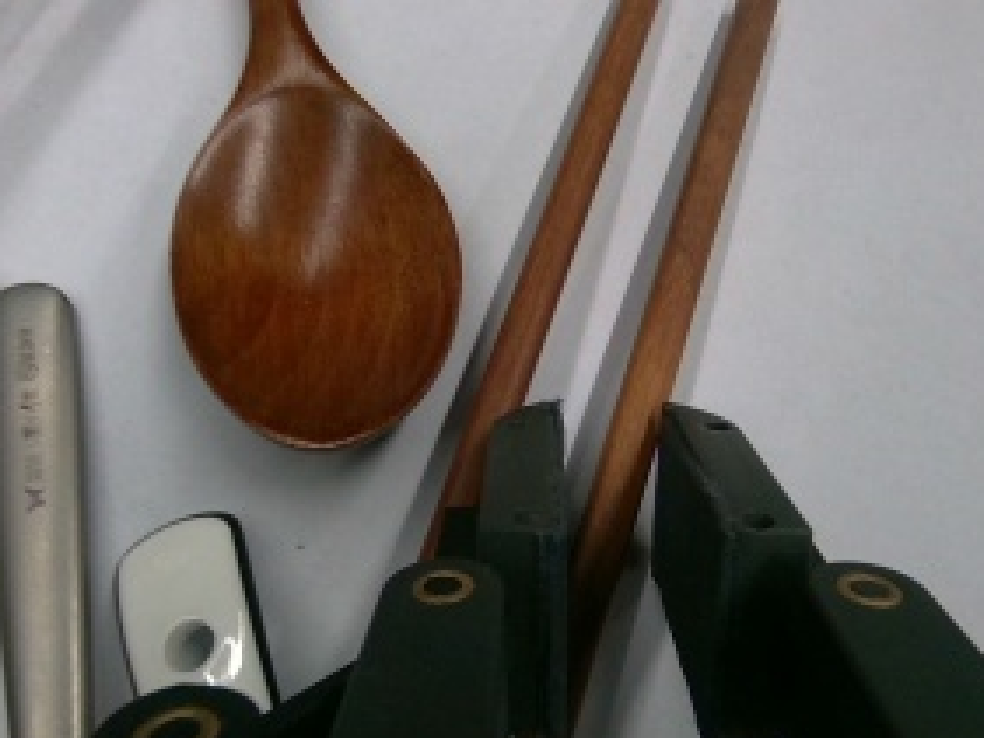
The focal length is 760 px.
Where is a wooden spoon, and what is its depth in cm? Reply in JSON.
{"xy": [313, 229], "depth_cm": 11.2}
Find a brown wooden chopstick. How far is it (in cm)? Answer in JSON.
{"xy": [618, 487], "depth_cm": 9.7}
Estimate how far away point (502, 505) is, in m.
0.08
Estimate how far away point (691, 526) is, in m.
0.08
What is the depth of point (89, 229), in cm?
12.6
